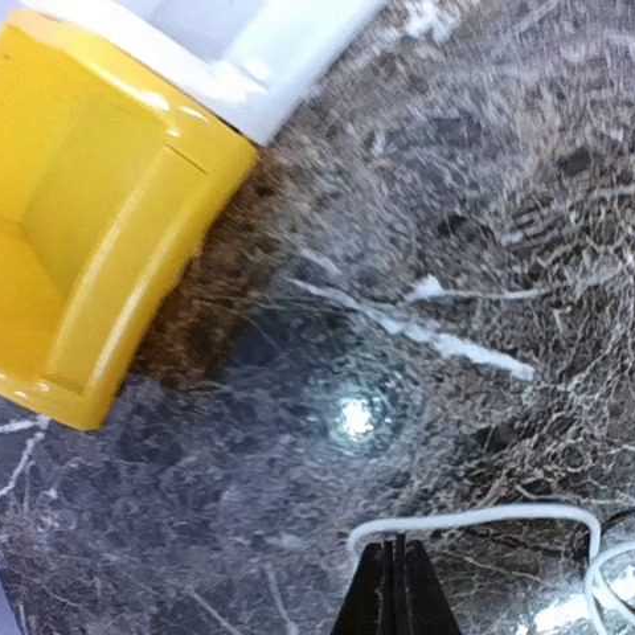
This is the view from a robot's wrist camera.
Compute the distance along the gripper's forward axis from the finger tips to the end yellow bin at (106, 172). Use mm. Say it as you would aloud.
One hundred thirty-nine millimetres.
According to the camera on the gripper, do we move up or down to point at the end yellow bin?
Up.
